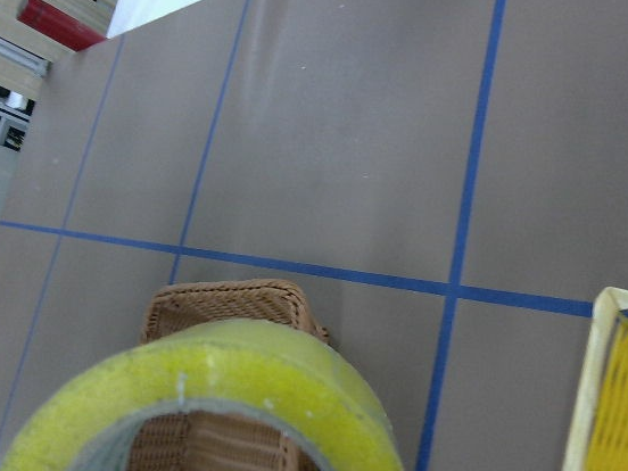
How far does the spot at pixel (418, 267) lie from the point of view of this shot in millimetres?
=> ~442 mm
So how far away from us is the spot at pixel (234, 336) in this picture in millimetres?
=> ~144 mm
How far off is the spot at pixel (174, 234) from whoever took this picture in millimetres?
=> ~729 mm
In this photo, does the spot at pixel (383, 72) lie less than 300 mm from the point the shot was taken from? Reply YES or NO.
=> NO
